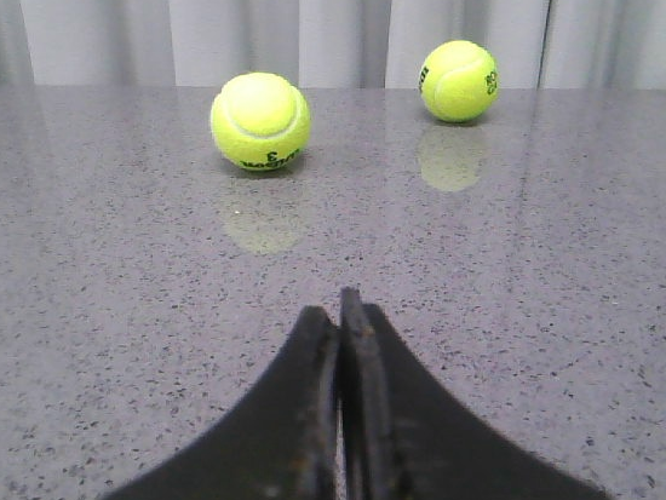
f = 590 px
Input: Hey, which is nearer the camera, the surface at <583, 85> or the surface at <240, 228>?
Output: The surface at <240, 228>.
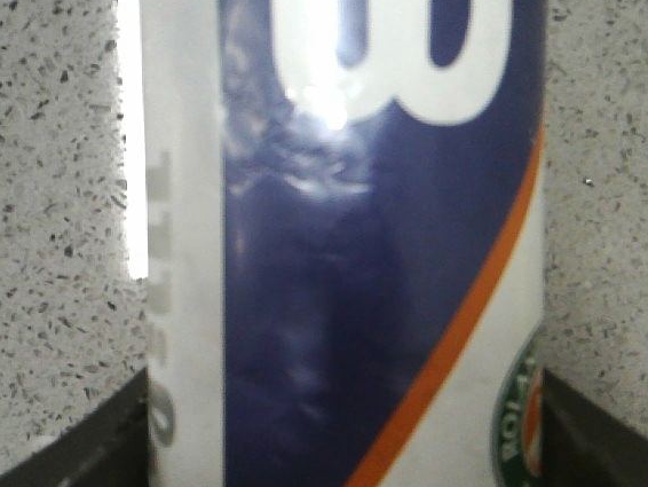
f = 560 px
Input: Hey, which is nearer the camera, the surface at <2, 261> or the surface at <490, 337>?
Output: The surface at <490, 337>.
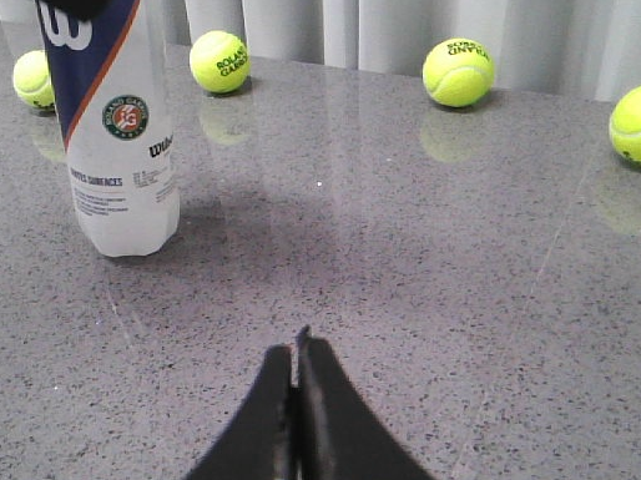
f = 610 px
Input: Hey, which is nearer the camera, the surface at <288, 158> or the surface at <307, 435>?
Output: The surface at <307, 435>.
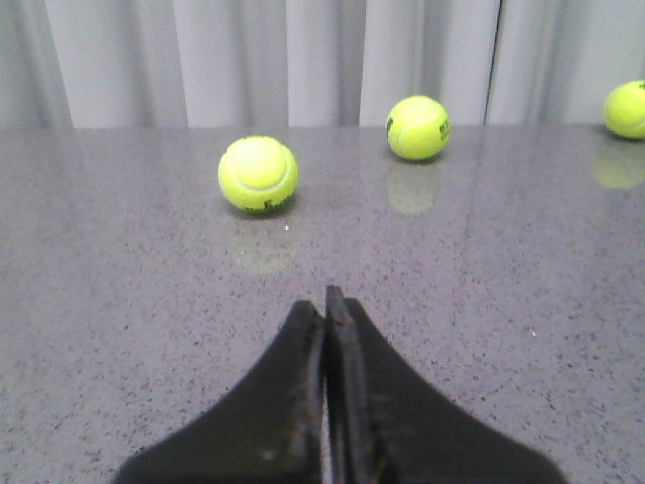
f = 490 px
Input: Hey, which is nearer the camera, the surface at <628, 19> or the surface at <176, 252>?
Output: The surface at <176, 252>.
